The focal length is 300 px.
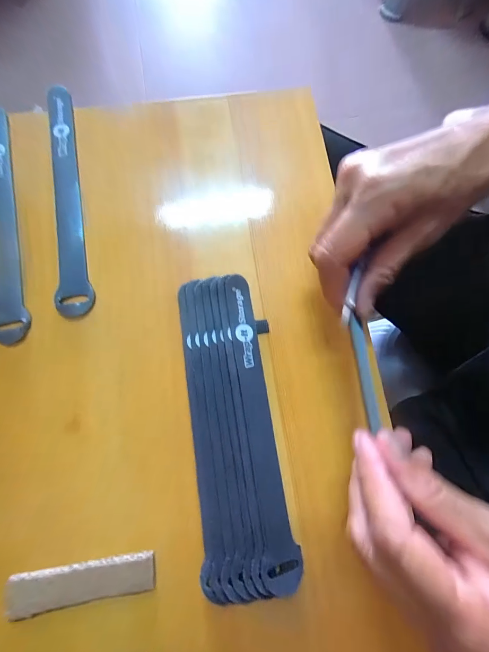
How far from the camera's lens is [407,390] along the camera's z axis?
408 millimetres

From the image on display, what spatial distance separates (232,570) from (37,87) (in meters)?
1.765

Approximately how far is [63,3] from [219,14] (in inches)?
20.35

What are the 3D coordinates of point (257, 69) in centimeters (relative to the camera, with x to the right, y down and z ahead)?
(4.7, -93.6, 108.5)

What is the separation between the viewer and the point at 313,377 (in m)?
0.209

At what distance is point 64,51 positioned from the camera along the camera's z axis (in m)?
1.138

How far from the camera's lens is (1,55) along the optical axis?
1.092 metres

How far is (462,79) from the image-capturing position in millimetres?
1034

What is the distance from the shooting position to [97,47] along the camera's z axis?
114.5 cm

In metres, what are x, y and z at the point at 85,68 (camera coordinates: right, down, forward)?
(-0.652, -1.053, 1.215)

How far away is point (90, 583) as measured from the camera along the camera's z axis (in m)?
0.175

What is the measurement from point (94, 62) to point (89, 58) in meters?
0.021

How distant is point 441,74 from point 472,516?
141.8 cm

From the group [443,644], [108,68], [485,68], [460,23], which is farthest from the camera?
[108,68]

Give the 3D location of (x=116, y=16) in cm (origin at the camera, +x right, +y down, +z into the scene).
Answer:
(-44.7, -108.1, 103.8)

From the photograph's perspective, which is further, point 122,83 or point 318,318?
point 122,83

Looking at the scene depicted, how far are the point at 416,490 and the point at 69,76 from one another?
1.758 meters

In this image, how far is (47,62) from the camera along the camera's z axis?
1.162m

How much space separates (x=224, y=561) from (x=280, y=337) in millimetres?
143

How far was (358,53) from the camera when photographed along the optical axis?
97.2 centimetres

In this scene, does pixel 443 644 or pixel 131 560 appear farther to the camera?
pixel 131 560

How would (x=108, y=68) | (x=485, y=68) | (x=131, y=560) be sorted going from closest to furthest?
(x=131, y=560), (x=485, y=68), (x=108, y=68)
